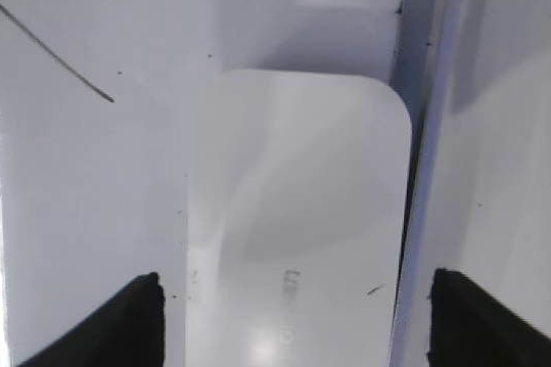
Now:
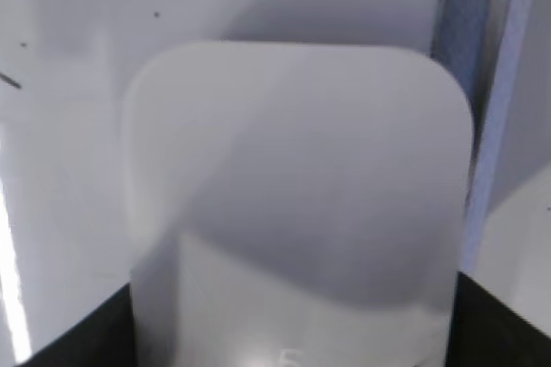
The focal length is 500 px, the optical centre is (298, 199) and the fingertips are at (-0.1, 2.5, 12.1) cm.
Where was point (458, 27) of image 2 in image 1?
[406, 70]
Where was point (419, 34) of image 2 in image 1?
[381, 72]
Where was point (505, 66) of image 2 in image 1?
[438, 97]
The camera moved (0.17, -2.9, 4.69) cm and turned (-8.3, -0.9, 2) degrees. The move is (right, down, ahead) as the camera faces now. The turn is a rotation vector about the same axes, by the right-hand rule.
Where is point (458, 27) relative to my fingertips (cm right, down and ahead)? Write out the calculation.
Match in image 1: (406, 70)
Lens distortion: small
With the camera's turn undone = (406, 70) rotated by (8.3, 0.9, -2) degrees = (414, -16)
Disparity in x = 414 - 458 = -44 px
Pixels from centre = 414 - 298 = 116 px
Depth = (focal length · move right - pixels from centre · move ahead) / disparity = (500 · 0.17 - 116 · 4.69) / (-44) = (85 - 544.04) / (-44) = -459.04 / (-44) = 10.4 cm
Right of the camera = (x - centre x) · depth / focal length = (458 - 298) · 10.4 / 500 = 3.3 cm
Down from the camera = (y - centre y) · depth / focal length = (27 - 199) · 10.4 / 500 = -3.6 cm
Offset = (right, down, depth) - fingertips = (3.3, -3.6, 10.4) - (-0.1, 2.5, 12.1) = (3.4, -6.1, -1.7) cm
If I closed now, would that point be between the fingertips? no
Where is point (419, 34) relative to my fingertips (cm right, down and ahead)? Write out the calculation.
Match in image 1: (381, 72)
Lens distortion: small
With the camera's turn undone = (381, 72) rotated by (8.3, 0.9, -2) degrees = (387, -12)
Disparity in y = -12 - 34 = -46 px
Pixels from centre = -12 - 199 = -211 px
Depth = (focal length · move down - pixels from centre · move ahead) / disparity = (500 · (-2.9) - (-211) · 4.69) / (-46) = (-1450 - (-989.59)) / (-46) = -460.41 / (-46) = 10.0 cm
Right of the camera = (x - centre x) · depth / focal length = (419 - 298) · 10.0 / 500 = 2.4 cm
Down from the camera = (y - centre y) · depth / focal length = (34 - 199) · 10.0 / 500 = -3.3 cm
Offset = (right, down, depth) - fingertips = (2.4, -3.3, 10.0) - (-0.1, 2.5, 12.1) = (2.5, -5.8, -2.1) cm
If I closed now, would that point be between the fingertips? no
